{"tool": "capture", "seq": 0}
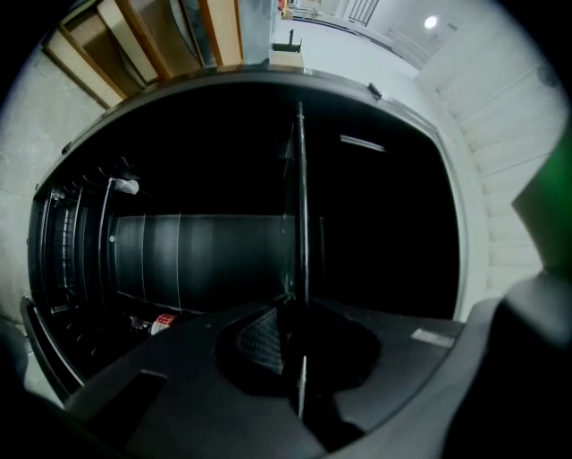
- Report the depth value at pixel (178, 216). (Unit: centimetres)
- 31.1 cm
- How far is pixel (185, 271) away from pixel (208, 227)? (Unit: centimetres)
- 13.5 cm
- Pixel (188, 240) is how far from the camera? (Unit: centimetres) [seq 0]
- 31.0 cm
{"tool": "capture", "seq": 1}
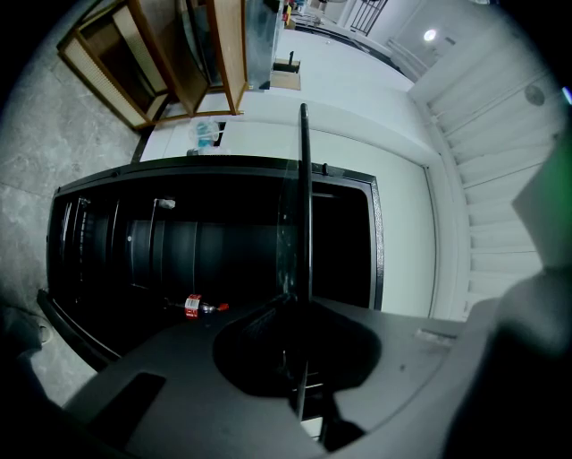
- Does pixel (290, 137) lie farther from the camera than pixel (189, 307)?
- yes
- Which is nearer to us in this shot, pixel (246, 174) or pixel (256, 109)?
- pixel (246, 174)
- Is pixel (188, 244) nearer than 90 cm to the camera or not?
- yes
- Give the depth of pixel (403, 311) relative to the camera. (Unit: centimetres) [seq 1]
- 83.6 cm
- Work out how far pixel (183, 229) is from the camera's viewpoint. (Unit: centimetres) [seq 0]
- 31.1 cm
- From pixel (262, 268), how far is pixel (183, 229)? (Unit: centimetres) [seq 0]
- 23.9 cm
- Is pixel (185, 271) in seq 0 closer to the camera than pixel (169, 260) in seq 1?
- yes
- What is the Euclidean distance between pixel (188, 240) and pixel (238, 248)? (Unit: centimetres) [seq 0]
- 14.2 cm
